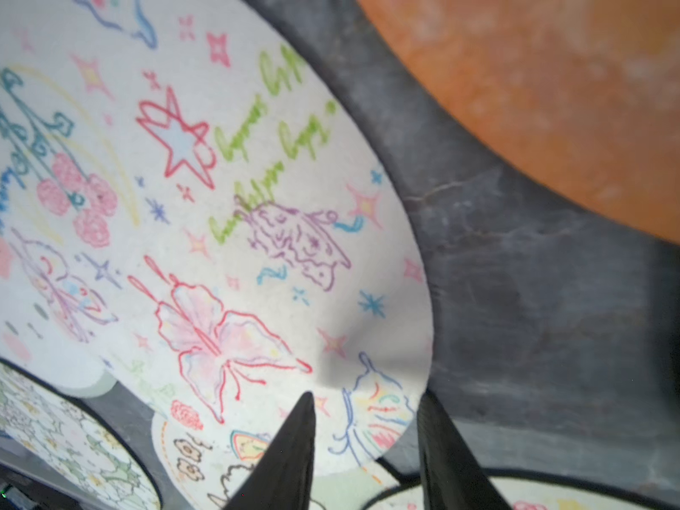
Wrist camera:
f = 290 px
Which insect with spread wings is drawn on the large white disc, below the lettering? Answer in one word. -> Butterfly
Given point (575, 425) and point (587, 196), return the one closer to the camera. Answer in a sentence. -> Of point (575, 425) and point (587, 196), the shallower in depth is point (587, 196).
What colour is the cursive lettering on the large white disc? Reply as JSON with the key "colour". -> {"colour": "green"}
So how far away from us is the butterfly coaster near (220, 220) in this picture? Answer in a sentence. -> The camera is separated from the butterfly coaster near (220, 220) by 8.8 centimeters.
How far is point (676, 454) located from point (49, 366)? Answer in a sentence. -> The vector from point (676, 454) to point (49, 366) has a length of 28.6 centimeters.
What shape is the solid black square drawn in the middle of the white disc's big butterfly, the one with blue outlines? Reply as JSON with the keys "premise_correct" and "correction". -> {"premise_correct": false, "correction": "The big butterfly is outlined in red or pink, not blue, and has no solid black square in its middle."}
